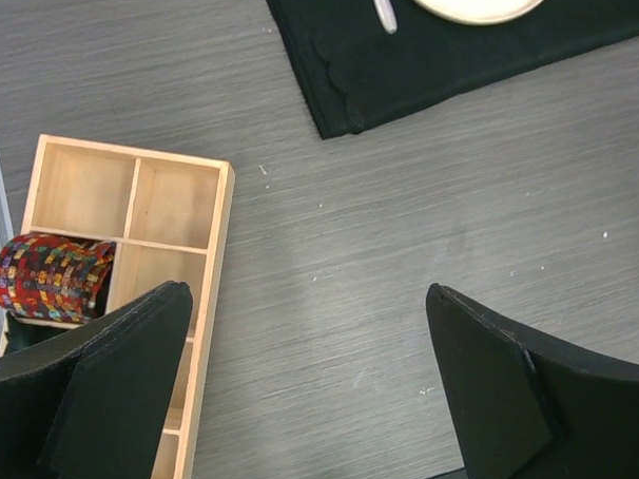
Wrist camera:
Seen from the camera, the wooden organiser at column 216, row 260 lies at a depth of three hundred sixty-two millimetres.
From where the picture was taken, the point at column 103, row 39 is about four hundred eight millimetres away.
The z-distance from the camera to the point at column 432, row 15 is four hundred twenty-eight millimetres.
